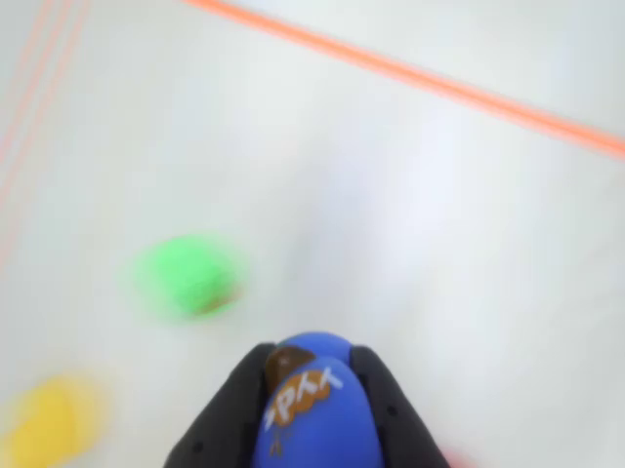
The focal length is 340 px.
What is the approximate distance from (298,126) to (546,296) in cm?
17.2

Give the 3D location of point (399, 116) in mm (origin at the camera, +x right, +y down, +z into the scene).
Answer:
(70, -85, 207)

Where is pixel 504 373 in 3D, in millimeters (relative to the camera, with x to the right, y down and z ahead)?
(114, 62, 178)

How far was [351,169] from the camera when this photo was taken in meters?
0.21

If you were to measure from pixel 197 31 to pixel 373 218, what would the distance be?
18.4 centimetres

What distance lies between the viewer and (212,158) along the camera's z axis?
8.73 inches

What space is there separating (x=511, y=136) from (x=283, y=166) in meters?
0.13

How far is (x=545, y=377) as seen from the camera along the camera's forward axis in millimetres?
173

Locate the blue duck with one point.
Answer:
[317,414]

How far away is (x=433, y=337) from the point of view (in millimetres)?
188

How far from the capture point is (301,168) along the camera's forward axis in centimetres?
21.2

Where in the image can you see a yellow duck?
(49, 421)

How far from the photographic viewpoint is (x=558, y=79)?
7.71 inches

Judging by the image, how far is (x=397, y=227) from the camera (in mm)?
202

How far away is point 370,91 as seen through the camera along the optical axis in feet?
0.69

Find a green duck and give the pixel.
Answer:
[186,275]

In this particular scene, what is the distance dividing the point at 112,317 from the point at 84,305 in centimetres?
2.1
